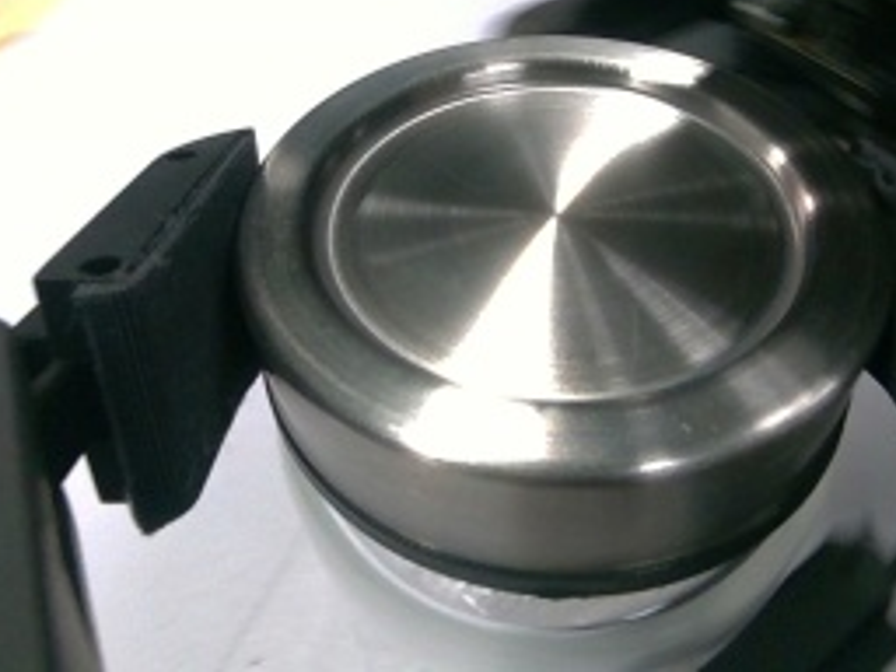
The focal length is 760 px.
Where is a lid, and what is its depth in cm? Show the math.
Pixel: (561, 260)
Edge pixels: (253, 315), (880, 315)
Apparent span = 880 - 253 = 627 px
Physical span ≈ 6.8 cm
Depth = focal length × physical span / apparent span = 760 × 6.8 / 627 = 8.2 cm
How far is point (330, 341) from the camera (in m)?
0.080
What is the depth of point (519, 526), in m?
0.075
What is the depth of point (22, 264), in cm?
31.3
